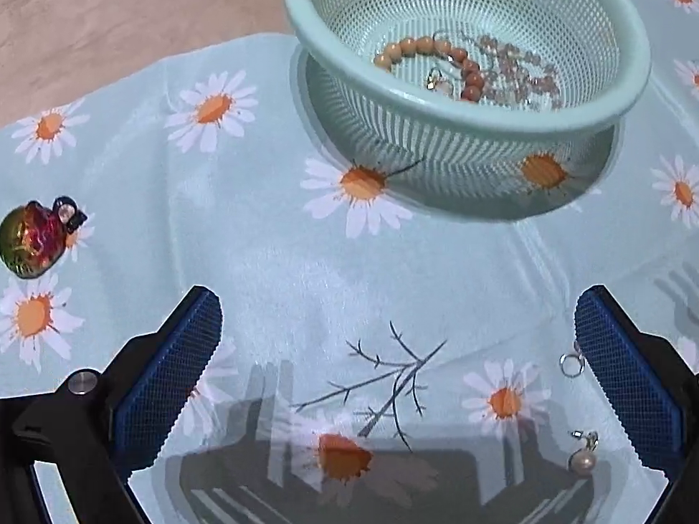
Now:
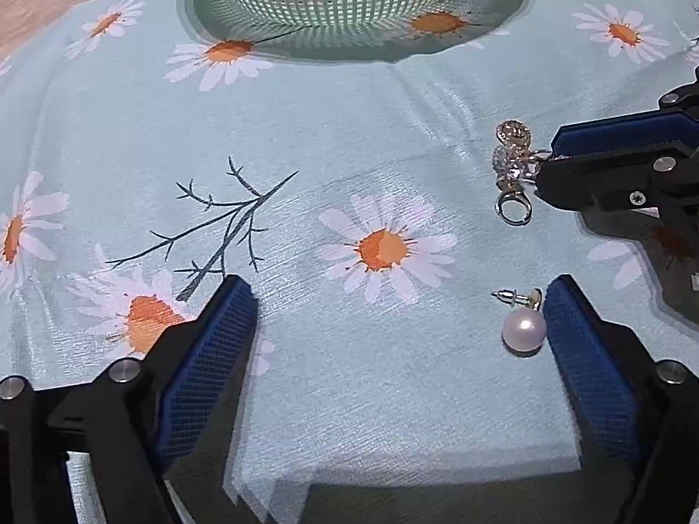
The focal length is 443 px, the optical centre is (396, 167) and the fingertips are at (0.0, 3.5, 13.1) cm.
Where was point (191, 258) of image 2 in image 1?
[367, 404]
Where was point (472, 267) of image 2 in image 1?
[559, 414]
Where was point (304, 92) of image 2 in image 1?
[443, 254]
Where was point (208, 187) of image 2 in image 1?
[375, 348]
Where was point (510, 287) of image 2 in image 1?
[579, 427]
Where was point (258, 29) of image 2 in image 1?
[382, 150]
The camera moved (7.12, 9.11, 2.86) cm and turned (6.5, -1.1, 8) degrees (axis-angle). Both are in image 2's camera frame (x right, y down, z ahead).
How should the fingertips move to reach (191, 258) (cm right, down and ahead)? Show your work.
In image 1: (367, 404)
Lens distortion: too large to triangulate
Estimated depth ≈ 12.4 cm
Right of the camera ≈ -6.3 cm
Down from the camera ≈ 2.8 cm
Offset = (right, down, depth) − fingertips = (-6.3, 2.8, 12.4) − (0.0, 3.5, 13.1) = (-6.3, -0.7, -0.7) cm
Would closing now pinch that exact spot? no
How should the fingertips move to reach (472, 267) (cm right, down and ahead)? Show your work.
In image 1: (559, 414)
Lens distortion: too large to triangulate
Estimated depth ≈ 12.5 cm
Right of the camera = (x − centre x) × depth / focal length = (472 − 396) × 12.5 / 443 = 2.1 cm
Down from the camera = (y − centre y) × depth / focal length = (267 − 167) × 12.5 / 443 = 2.8 cm
Offset = (right, down, depth) − fingertips = (2.1, 2.8, 12.5) − (0.0, 3.5, 13.1) = (2.1, -0.7, -0.6) cm
Would closing now pinch that exact spot? maybe
